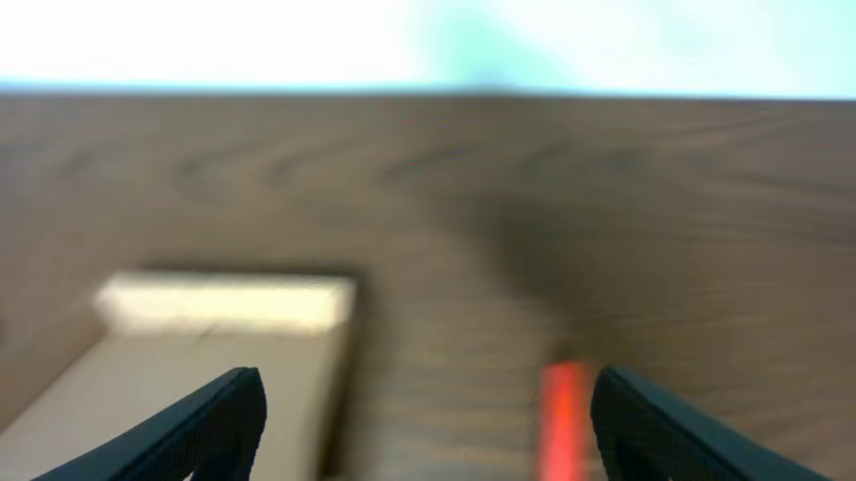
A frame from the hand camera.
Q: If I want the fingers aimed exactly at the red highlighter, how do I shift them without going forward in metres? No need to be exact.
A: 0.10 meters right, then 0.16 meters down
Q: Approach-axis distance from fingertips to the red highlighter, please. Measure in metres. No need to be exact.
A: About 0.15 meters
